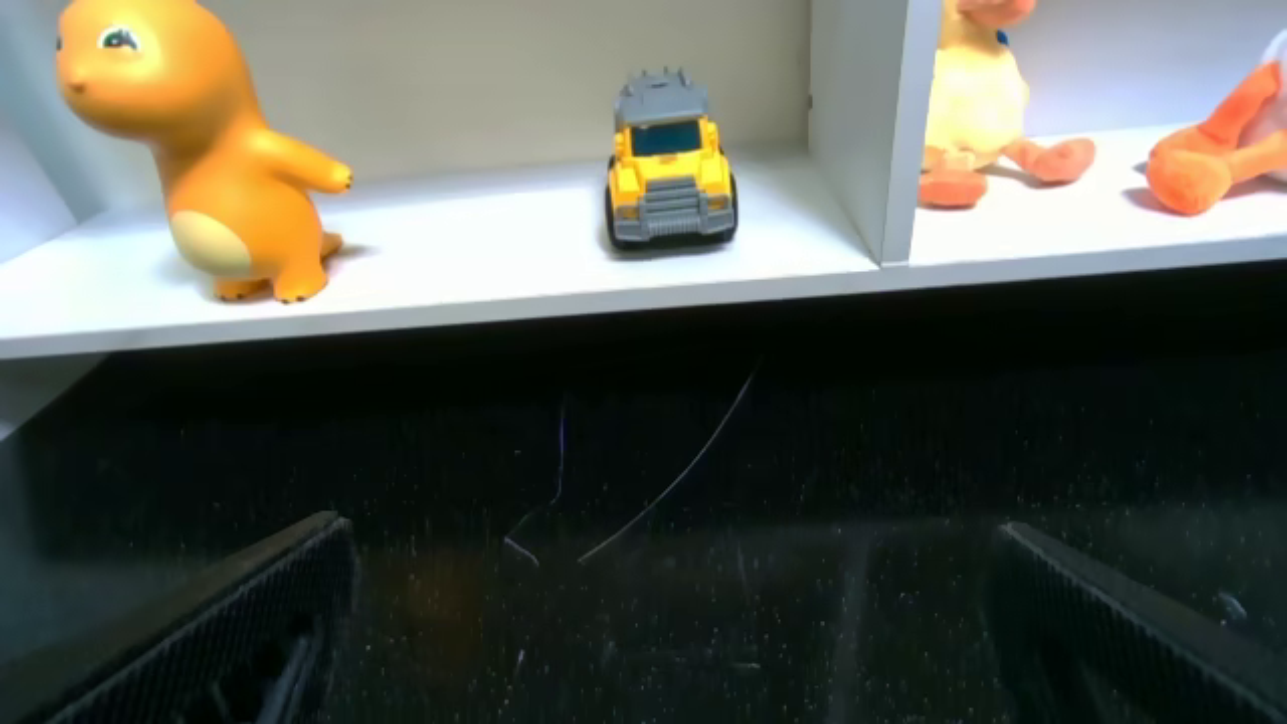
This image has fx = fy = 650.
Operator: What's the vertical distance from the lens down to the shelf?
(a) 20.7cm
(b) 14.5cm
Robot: b
